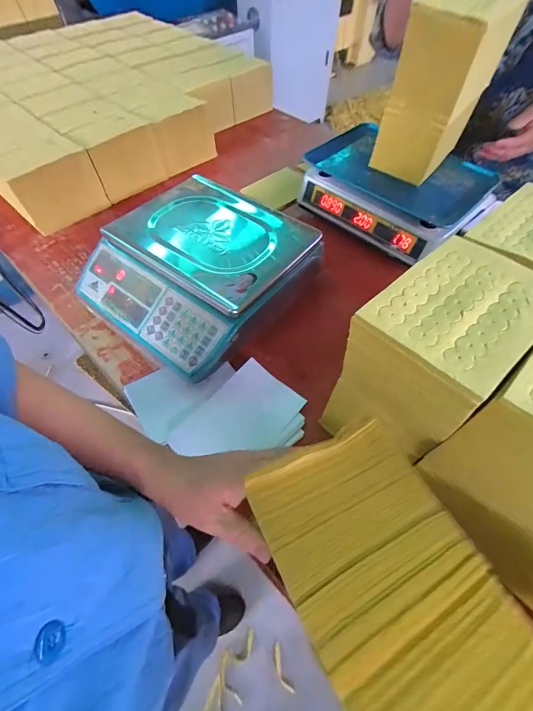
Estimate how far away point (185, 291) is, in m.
0.502
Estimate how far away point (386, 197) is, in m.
0.676
